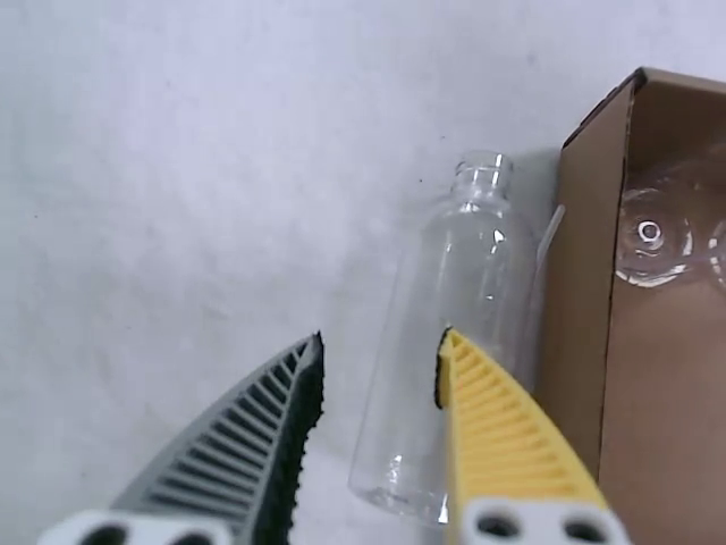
farther from camera (the point at 221,63 vs the point at 437,476) = The point at 221,63
the point at 475,352 vs the point at 669,89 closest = The point at 475,352
range the point at 437,476 to the point at 475,352 = 3 in
